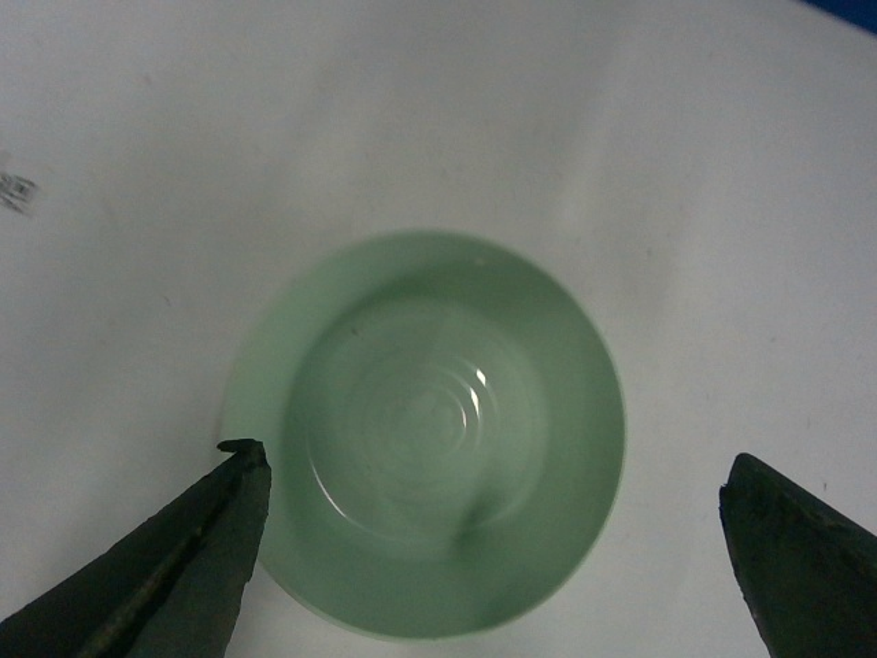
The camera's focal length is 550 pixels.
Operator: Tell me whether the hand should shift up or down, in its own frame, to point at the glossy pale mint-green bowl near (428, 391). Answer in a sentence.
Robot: For pointing at the glossy pale mint-green bowl near (428, 391), the required vertical shift in the end effector's frame is down.
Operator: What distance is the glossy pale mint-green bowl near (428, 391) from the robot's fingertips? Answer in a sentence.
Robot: Measured from the fingertips, the glossy pale mint-green bowl near (428, 391) is 10.0 cm away.
